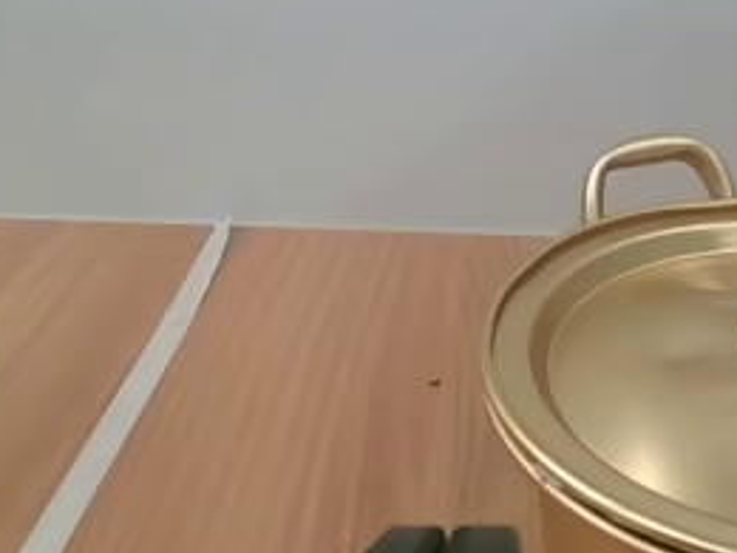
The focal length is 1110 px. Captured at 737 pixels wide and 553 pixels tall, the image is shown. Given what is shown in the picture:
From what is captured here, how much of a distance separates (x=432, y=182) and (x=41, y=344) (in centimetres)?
17.0

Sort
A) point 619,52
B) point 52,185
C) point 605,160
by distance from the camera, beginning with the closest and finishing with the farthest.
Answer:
point 605,160 < point 619,52 < point 52,185

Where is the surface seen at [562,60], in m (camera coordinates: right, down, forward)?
(0.080, -0.089, 0.449)

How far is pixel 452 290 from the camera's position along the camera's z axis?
0.452m

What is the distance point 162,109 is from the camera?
0.491 meters

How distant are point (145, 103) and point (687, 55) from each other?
22.8 centimetres

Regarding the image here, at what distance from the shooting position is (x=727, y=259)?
1.058ft

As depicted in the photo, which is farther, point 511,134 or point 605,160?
point 511,134

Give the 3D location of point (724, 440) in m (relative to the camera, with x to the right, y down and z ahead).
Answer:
(0.082, 0.038, 0.244)

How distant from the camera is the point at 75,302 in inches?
18.13

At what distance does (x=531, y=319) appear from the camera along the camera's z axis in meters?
0.294

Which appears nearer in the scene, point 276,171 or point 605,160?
point 605,160

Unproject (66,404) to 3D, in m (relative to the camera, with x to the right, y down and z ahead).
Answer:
(-0.101, 0.044, 0.399)

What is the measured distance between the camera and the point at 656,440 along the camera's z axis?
0.250 m

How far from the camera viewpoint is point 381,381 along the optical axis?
1.311 ft

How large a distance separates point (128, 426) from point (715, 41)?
0.267 meters

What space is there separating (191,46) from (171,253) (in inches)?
3.44

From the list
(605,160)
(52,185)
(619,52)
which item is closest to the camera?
(605,160)

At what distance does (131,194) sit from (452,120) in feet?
0.486

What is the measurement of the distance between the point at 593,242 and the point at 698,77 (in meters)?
0.150

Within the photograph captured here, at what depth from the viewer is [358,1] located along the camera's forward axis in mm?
452

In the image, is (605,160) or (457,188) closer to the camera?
(605,160)

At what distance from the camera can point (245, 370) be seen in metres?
0.412
